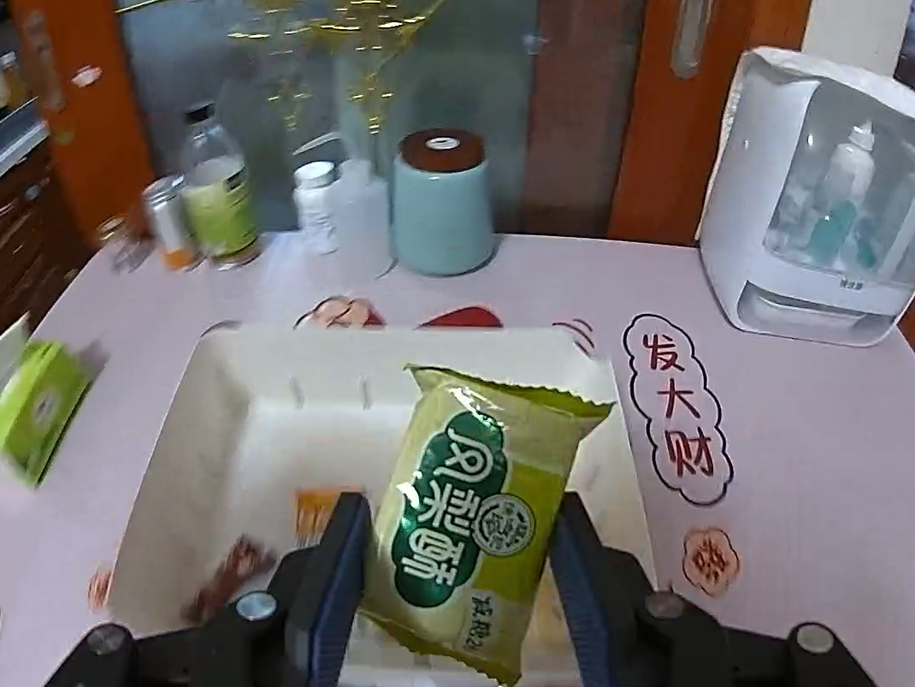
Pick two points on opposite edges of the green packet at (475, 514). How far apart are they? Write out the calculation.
True size ≈ 3.5 cm
Edges: (389, 485), (548, 540)
Size in the image = √((548 - 389)² + (540 - 485)²) = 168 px
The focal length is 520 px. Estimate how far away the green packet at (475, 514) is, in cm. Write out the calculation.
Distance = focal length × true size / size in the image = 520 × 3.5 / 168 = 10.8 cm
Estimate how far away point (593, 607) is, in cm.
7.6
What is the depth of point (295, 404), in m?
0.431
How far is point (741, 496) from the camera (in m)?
0.377
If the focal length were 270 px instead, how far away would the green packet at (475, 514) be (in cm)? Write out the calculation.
Distance = focal length × true size / size in the image = 270 × 3.5 / 168 = 5.6 cm
